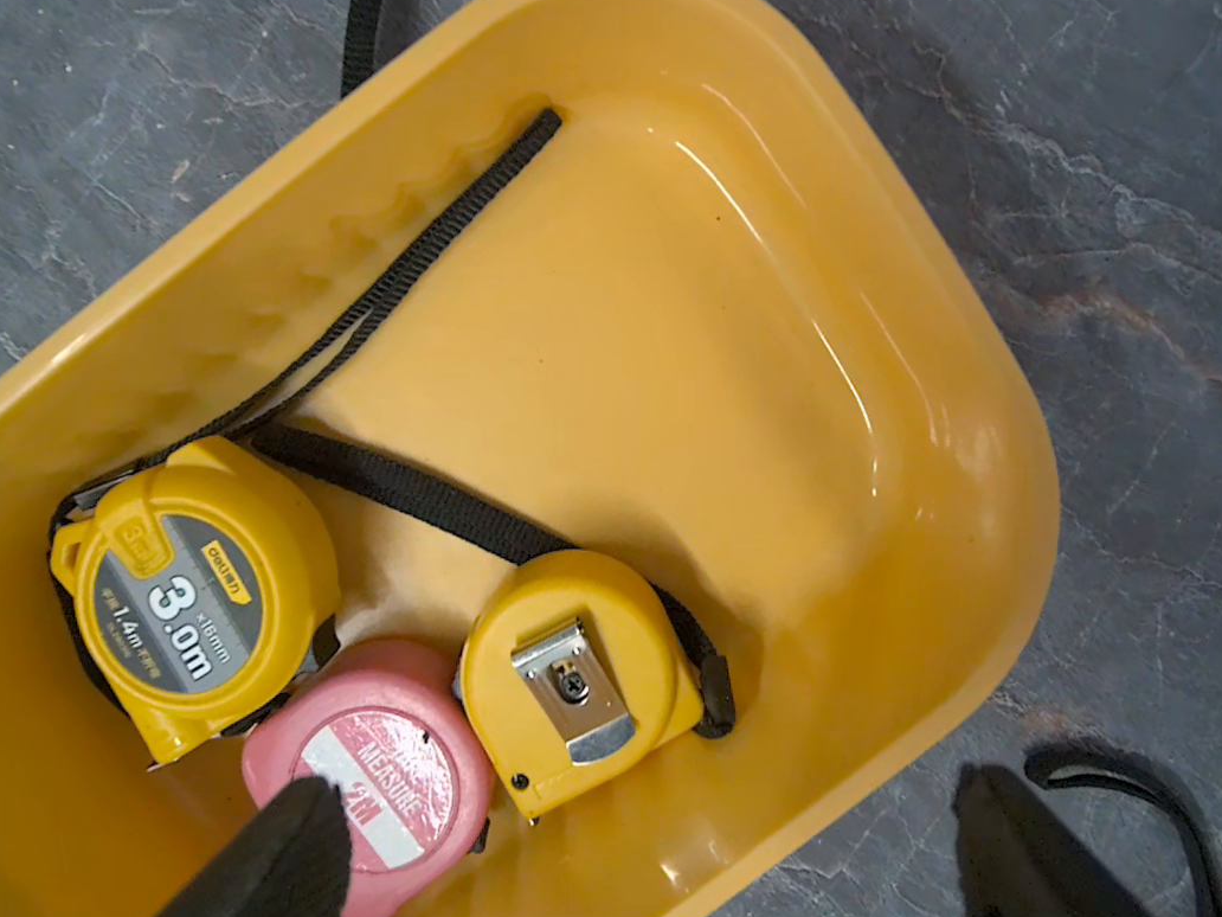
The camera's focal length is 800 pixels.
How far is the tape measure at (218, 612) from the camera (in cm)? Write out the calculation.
Actual size ≈ 6.1 cm
Endpoints: (138, 472), (271, 705)
Apparent size = √((271 − 138)² + (705 − 472)²) = 268 px
Depth = focal length × actual size / apparent size = 800 × 6.1 / 268 = 18.2 cm
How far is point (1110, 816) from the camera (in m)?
0.240
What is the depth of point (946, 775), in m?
0.238
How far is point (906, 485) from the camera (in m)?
0.216
